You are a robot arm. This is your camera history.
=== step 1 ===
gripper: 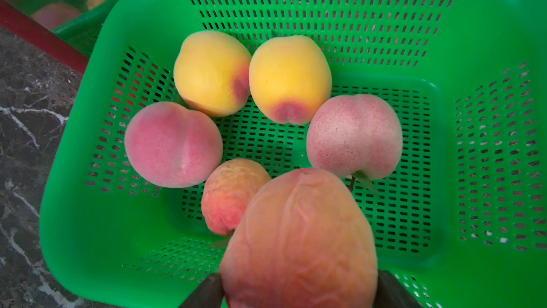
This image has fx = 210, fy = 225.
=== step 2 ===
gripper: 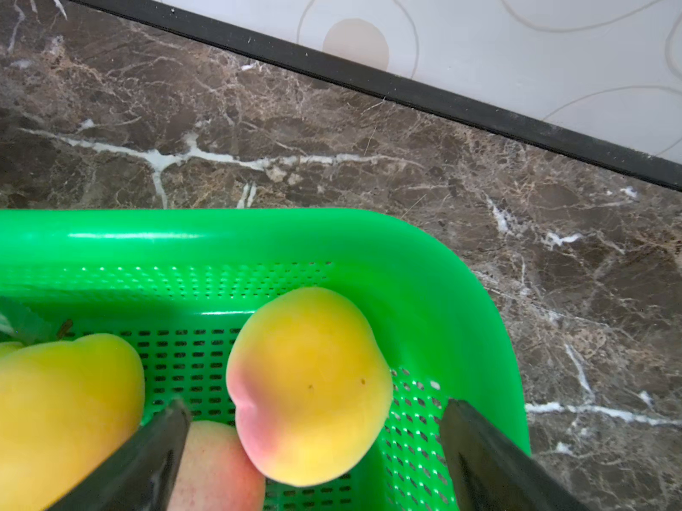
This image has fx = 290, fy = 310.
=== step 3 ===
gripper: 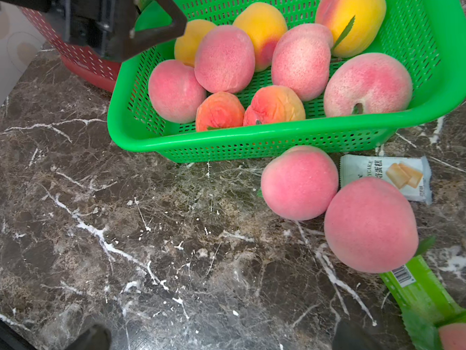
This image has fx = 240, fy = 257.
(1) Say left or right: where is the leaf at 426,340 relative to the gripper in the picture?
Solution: Right
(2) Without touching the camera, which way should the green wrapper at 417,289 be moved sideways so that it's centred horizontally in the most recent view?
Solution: Left
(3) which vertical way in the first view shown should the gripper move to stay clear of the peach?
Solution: Down
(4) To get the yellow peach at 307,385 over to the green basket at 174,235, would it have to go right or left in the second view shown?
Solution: Left
